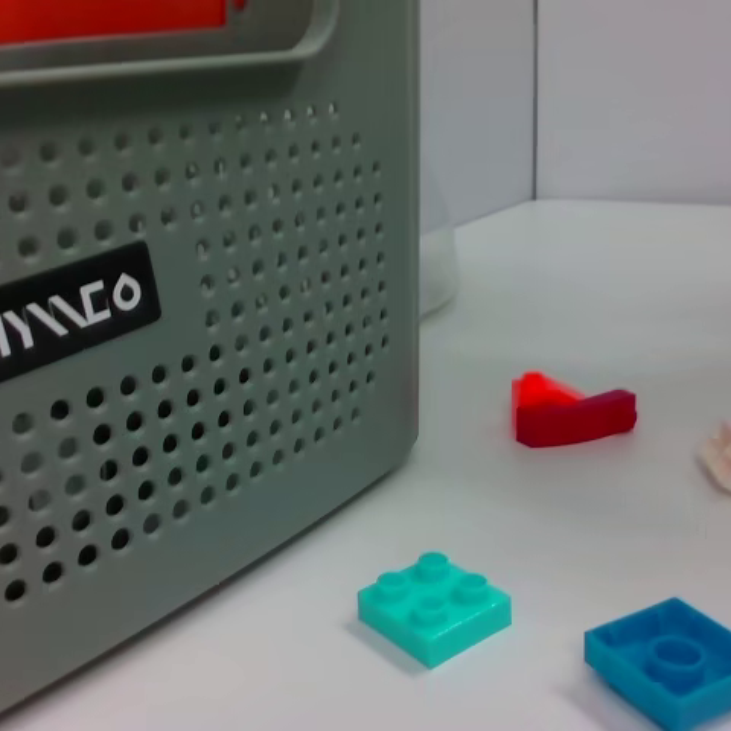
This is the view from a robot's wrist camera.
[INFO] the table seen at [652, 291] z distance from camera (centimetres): 57.3
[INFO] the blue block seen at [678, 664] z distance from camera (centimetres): 22.9
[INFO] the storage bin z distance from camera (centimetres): 25.2
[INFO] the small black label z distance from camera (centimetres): 22.2
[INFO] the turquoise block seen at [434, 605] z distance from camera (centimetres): 26.0
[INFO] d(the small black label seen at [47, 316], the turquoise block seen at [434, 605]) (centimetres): 13.1
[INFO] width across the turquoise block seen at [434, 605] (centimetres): 3.4
